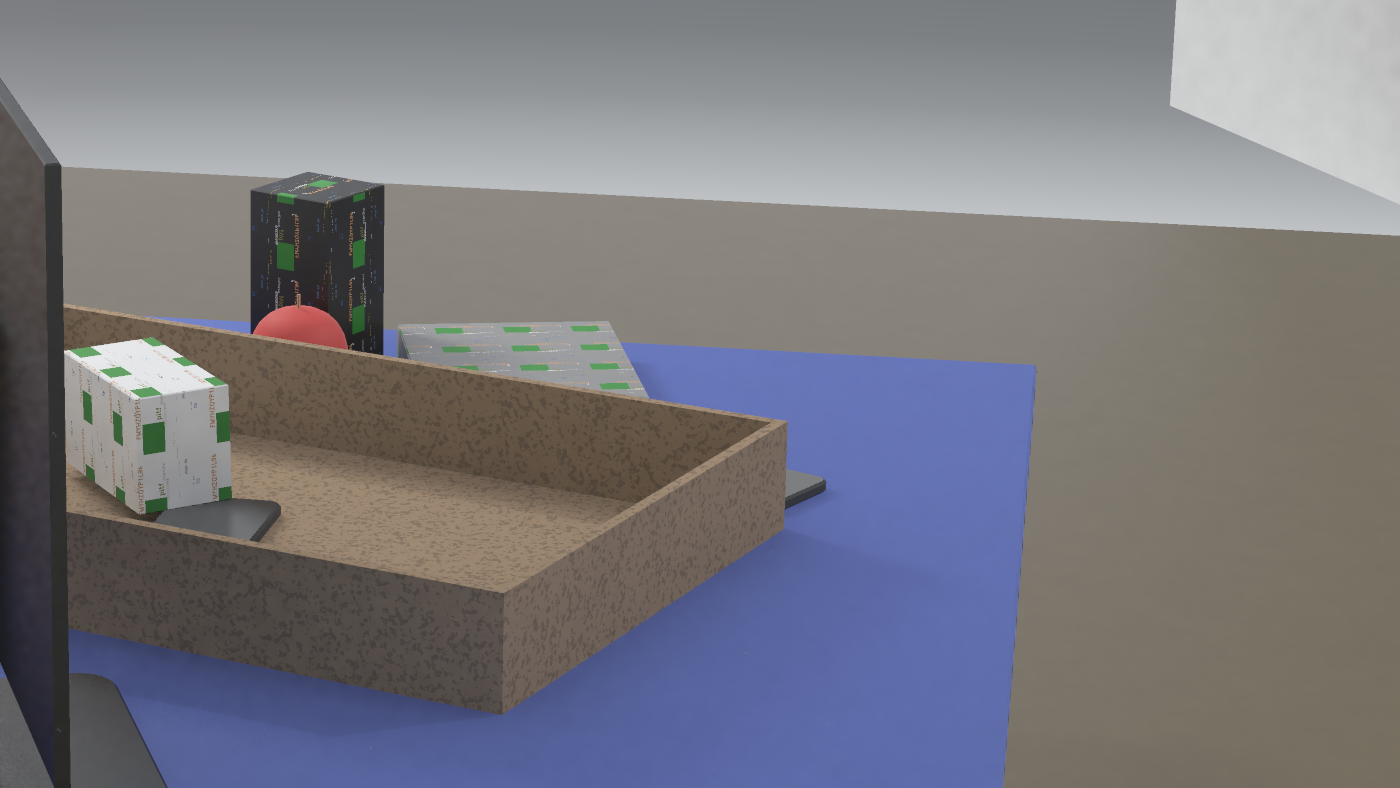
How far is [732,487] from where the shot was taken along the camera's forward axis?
105.16 inches

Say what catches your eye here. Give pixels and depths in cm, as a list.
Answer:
- box (321, 252): 303.0 cm

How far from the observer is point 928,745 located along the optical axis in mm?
2385

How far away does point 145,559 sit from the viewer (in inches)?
98.23

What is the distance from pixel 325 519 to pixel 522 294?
399.6 centimetres

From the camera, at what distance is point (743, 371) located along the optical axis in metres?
3.121

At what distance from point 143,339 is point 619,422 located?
332 mm

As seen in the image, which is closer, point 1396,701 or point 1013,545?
point 1013,545

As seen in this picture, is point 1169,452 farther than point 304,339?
Yes

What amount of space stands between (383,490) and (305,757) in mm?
487

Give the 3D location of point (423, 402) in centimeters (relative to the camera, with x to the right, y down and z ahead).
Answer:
(-19.0, 0.6, 284.8)

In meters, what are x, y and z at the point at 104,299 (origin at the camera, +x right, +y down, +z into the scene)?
(-0.953, -0.151, 6.626)

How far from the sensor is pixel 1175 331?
6.626 metres

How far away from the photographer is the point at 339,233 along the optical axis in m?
3.035

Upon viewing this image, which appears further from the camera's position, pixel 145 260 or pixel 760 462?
pixel 145 260

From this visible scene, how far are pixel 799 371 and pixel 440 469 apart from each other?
0.378 metres

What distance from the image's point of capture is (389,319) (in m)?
6.560

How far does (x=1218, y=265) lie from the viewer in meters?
7.042
